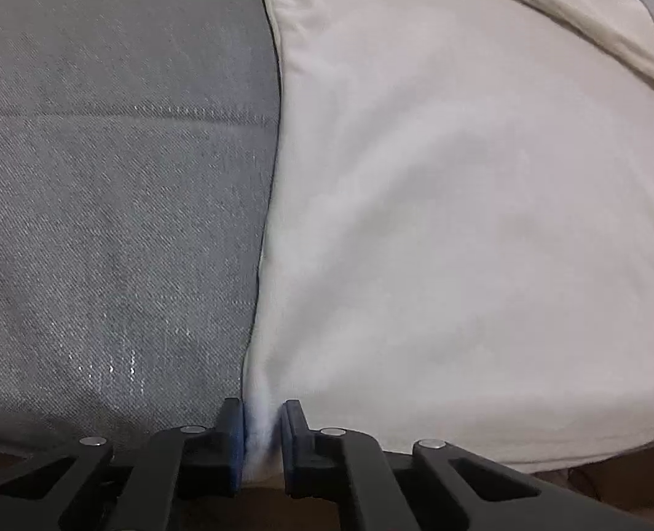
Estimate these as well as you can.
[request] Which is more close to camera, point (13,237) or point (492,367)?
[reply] Point (13,237).
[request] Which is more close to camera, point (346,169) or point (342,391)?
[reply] Point (342,391).
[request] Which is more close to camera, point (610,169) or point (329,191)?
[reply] Point (329,191).
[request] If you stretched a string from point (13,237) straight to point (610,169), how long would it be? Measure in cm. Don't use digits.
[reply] Thirty-eight centimetres.
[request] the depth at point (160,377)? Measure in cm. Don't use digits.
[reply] Sixteen centimetres.
